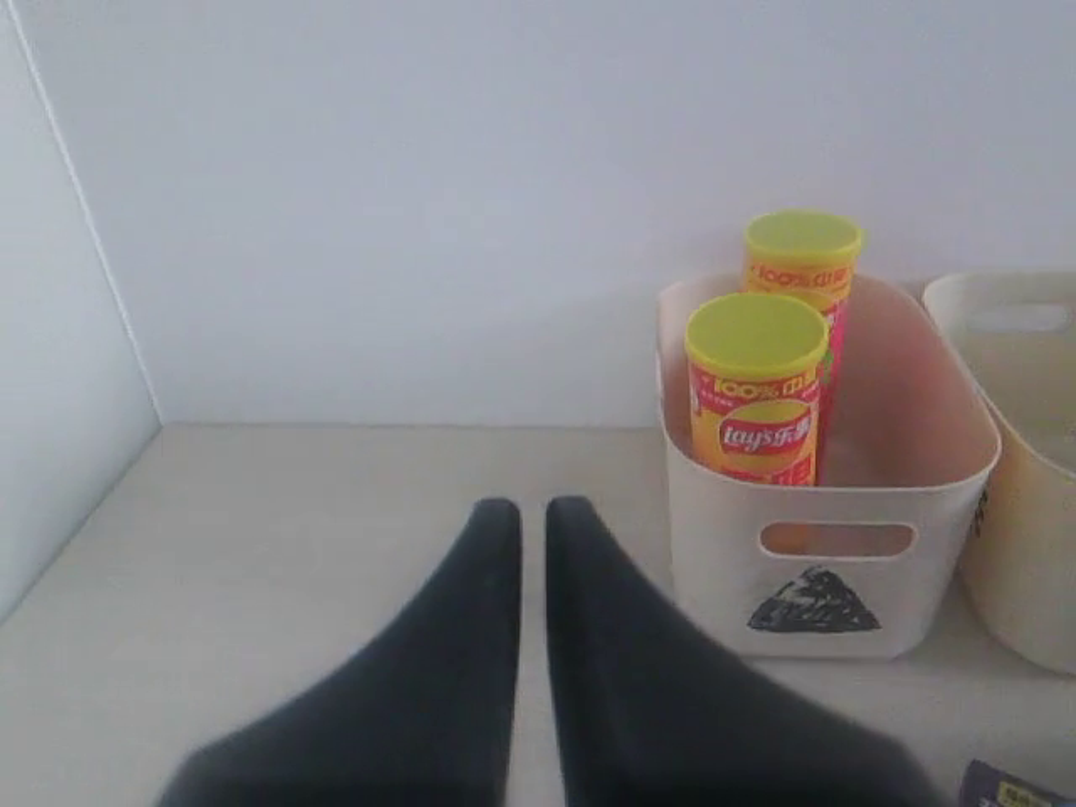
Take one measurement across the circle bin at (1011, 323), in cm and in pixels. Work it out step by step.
True span ≈ 25.9 cm
Edges: (999, 274), (999, 639)
Span in the image = 639 - 274 = 365 px
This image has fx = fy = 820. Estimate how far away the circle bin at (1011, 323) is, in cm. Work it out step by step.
Distance = focal length · true span / span in the image = 820 · 25.9 / 365 = 58.2 cm
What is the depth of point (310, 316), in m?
0.698
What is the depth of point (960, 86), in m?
0.547
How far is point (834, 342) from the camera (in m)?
0.537
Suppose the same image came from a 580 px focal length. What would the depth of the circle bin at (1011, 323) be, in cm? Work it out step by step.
Distance = focal length · true span / span in the image = 580 · 25.9 / 365 = 41.2 cm
